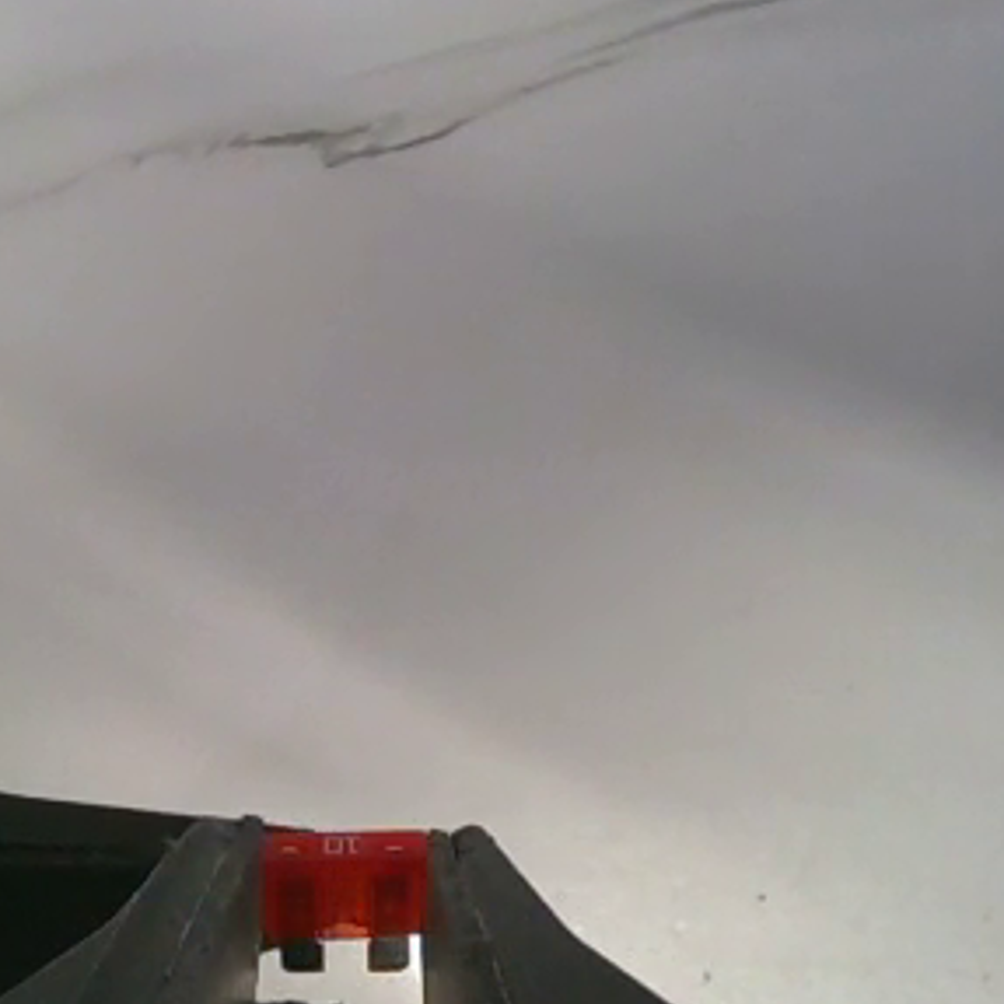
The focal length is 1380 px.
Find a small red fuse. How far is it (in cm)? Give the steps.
Pixel: (348, 876)
Edge pixels: (346, 834), (346, 939)
Apparent size = 939 - 834 = 105 px
Real size ≈ 1.1 cm
Distance = focal length · real size / apparent size = 1380 · 1.1 / 105 = 14.5 cm
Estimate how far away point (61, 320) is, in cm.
31.5
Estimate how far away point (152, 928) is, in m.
0.107
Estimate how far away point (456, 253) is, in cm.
26.4
